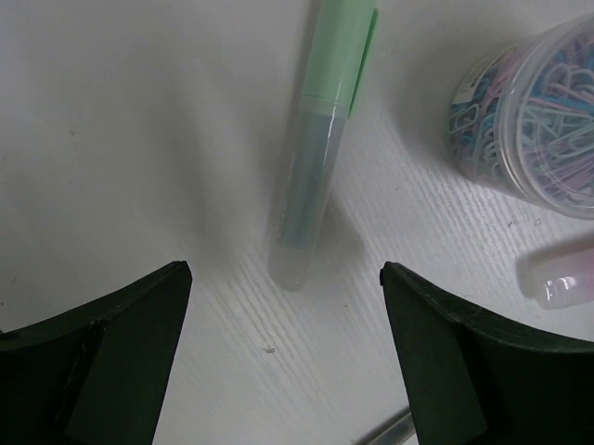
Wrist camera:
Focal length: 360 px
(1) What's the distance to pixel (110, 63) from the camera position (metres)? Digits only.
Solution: 0.148
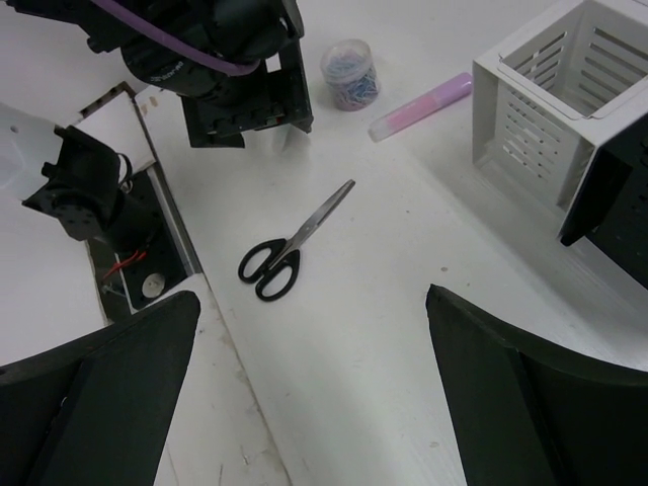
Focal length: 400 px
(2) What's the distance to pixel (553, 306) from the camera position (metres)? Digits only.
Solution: 0.317
